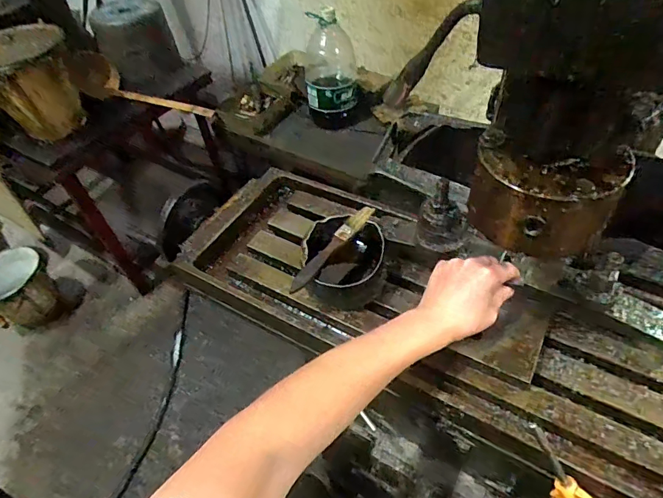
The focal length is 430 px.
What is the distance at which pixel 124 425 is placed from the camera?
57.02 inches

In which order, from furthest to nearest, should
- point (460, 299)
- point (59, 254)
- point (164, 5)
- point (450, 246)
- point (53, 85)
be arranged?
point (59, 254), point (164, 5), point (53, 85), point (450, 246), point (460, 299)

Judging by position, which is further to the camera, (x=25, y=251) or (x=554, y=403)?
(x=25, y=251)

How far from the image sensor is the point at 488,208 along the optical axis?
0.40 m

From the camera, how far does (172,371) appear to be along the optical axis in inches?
59.14

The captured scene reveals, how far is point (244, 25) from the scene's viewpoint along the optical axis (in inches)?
79.13

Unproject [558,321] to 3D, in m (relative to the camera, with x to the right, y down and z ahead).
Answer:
(0.262, 0.083, 0.500)

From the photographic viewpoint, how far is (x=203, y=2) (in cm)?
191.0

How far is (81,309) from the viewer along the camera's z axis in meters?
1.81

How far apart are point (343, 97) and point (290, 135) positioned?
232 mm

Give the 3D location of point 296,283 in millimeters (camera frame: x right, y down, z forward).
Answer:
(-40, 40, 498)

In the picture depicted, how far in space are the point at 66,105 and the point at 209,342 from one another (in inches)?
34.87

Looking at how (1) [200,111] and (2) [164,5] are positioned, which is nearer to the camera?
(1) [200,111]

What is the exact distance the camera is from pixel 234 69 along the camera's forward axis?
2.08 metres

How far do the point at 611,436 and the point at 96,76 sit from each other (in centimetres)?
162.0

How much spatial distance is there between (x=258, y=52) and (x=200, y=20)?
284 mm

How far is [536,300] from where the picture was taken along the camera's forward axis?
1.600 ft

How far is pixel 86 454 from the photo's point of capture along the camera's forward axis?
141.0 centimetres

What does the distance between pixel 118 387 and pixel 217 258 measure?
115.9 cm

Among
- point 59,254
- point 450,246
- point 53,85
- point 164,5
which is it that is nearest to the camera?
point 450,246

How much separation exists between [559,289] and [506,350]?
0.287ft

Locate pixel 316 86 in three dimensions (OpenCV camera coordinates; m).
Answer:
(-0.051, -0.550, 1.474)

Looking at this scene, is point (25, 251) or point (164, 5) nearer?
point (25, 251)
